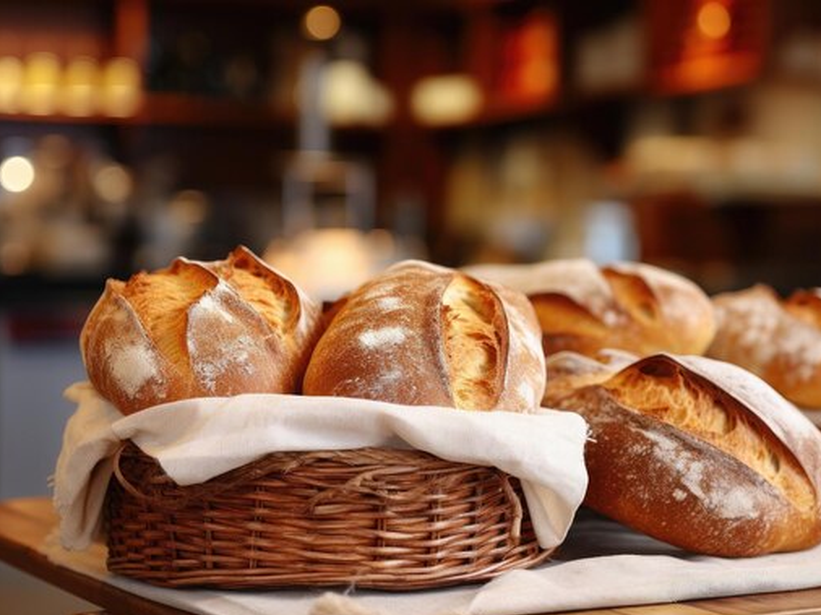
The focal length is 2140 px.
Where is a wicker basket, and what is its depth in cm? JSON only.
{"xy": [320, 523], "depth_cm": 135.0}
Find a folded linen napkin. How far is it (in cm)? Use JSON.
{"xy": [312, 427], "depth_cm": 133.6}
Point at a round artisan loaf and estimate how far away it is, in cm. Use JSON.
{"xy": [701, 455], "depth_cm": 146.0}
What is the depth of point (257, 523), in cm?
135.7
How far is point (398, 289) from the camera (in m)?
1.476
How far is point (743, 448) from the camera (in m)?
1.486
